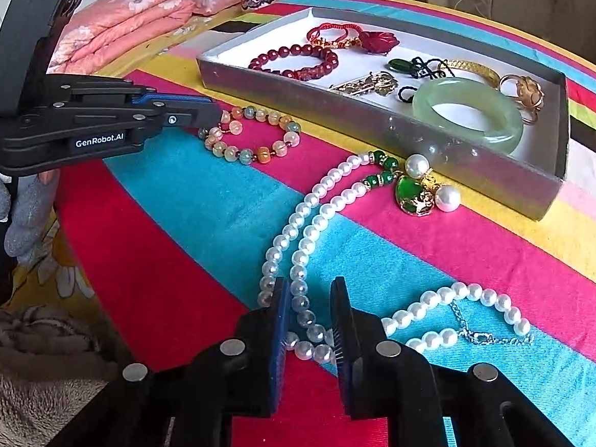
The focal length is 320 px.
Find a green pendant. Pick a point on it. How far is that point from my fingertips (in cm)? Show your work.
Where the fingertips would meet: at (311, 298), depth ≈ 12.9 cm
Green pendant: at (415, 200), depth ≈ 15.4 cm
Forward = object depth − fingertip depth = 15.4 − 12.9 = 2.5 cm
Right of the fingertips ≈ 5.3 cm
Down from the fingertips ≈ -4.2 cm
Distance = √(forward² + right² + down²) = √(2.5² + 5.3² + (-4.2)²) = 7.2 cm
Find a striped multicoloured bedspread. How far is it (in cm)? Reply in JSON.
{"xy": [171, 230], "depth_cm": 16.5}
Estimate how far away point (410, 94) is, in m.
0.22
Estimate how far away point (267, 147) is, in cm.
19.9
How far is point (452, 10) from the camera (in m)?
0.41
